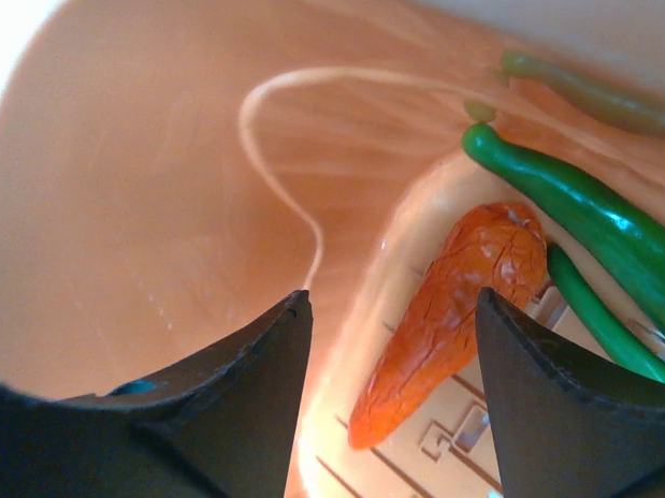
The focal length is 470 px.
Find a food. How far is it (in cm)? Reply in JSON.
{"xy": [492, 251], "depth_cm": 16.6}
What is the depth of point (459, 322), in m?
0.173
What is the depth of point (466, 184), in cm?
19.5
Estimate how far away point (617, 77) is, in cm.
16.1
